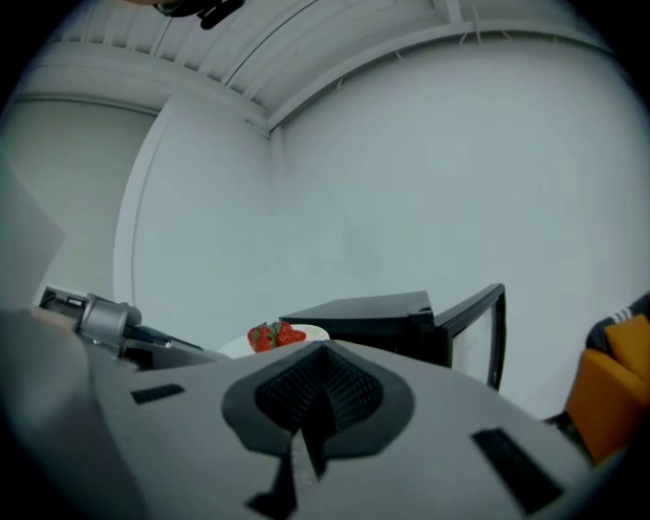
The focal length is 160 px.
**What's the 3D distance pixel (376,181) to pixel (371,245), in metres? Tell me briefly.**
That's roughly 0.310 m.

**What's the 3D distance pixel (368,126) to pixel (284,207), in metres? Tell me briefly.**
That's roughly 0.686 m.

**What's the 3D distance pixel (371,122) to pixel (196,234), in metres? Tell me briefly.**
That's roughly 1.071 m.

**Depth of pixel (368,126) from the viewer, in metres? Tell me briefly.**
It's about 0.693 m away.

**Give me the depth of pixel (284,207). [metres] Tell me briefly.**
Somewhere near 0.966 m.

